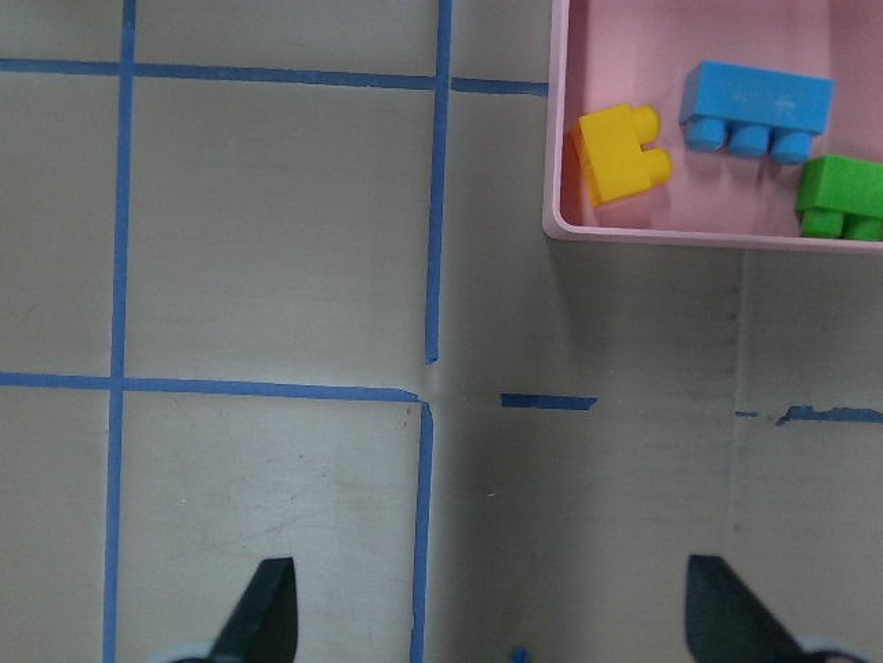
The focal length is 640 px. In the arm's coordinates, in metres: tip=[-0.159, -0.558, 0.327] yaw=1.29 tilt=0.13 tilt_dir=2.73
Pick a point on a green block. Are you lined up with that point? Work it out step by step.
Green block: pixel (842, 187)
Spot straight below the gripper: (458, 414)
Gap right in the picture ≈ 0.277 m
Gap up in the picture ≈ 0.160 m
Picture right, in the arm's axes = (cos(yaw), sin(yaw)) = (cos(1.29), sin(1.29)) = (0.277, 0.961)
Picture up, in the arm's axes = (-sin(yaw), cos(yaw)) = (-0.961, 0.277)
Move = gap right × picture right + gap up × picture up = 0.277 × (0.277, 0.961) + 0.160 × (-0.961, 0.277) = (-0.077, 0.311) m
New position = tip + move = (-0.159, -0.558) + (-0.077, 0.311) = (-0.236, -0.247) m
Length of the move = √((-0.077)² + 0.311²) = 0.320 m
Lined up (within 0.02 m)? 0.320 ≥ 0.02, so no
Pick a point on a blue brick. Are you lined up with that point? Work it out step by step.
Blue brick: pixel (767, 111)
Spot straight below the gripper: (458, 414)
Gap right in the picture ≈ 0.221 m
Gap up in the picture ≈ 0.214 m
Picture right, in the arm's axes = (cos(yaw), sin(yaw)) = (cos(1.29), sin(1.29)) = (0.277, 0.961)
Picture up, in the arm's axes = (-sin(yaw), cos(yaw)) = (-0.961, 0.277)
Move = gap right × picture right + gap up × picture up = 0.221 × (0.277, 0.961) + 0.214 × (-0.961, 0.277) = (-0.144, 0.272) m
New position = tip + move = (-0.159, -0.558) + (-0.144, 0.272) = (-0.303, -0.286) m
Length of the move = √((-0.144)² + 0.272²) = 0.308 m
Lined up (within 0.02 m)? 0.308 ≥ 0.02, so no
